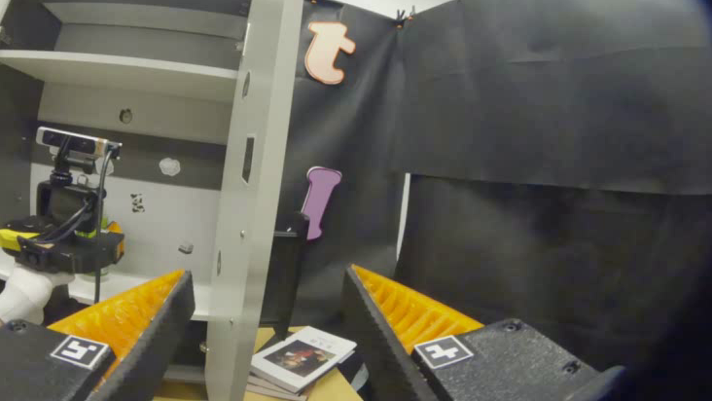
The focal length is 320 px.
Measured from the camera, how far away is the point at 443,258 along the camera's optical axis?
98.7 centimetres

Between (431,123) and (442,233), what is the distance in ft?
1.329

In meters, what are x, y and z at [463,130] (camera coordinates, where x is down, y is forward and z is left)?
(-0.224, 0.910, -0.345)

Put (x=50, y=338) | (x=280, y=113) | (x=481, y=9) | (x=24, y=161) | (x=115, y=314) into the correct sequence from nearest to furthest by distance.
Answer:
(x=50, y=338) → (x=115, y=314) → (x=280, y=113) → (x=24, y=161) → (x=481, y=9)

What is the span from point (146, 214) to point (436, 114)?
3.022 feet

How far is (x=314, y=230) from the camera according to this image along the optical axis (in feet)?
3.553

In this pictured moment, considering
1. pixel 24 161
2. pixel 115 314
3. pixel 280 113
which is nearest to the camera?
pixel 115 314

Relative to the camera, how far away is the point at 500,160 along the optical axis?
81.8cm

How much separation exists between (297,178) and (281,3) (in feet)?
2.753

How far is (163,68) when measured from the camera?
35.3 centimetres

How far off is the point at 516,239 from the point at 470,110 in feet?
1.492

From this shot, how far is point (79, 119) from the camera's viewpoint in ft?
1.500

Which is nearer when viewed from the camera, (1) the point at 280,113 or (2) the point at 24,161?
(1) the point at 280,113

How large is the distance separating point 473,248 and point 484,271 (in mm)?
90

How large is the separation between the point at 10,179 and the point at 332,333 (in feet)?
4.219

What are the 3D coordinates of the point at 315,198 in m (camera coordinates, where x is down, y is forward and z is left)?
(-0.009, 1.061, 0.137)

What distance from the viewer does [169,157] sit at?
0.588m

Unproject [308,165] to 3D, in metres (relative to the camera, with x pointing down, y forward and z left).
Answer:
(-0.130, 1.023, 0.156)

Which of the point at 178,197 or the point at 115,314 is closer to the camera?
the point at 115,314

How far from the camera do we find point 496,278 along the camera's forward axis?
860mm

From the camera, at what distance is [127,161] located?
541 mm

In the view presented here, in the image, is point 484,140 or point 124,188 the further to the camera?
point 484,140

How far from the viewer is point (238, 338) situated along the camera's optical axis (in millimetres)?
223
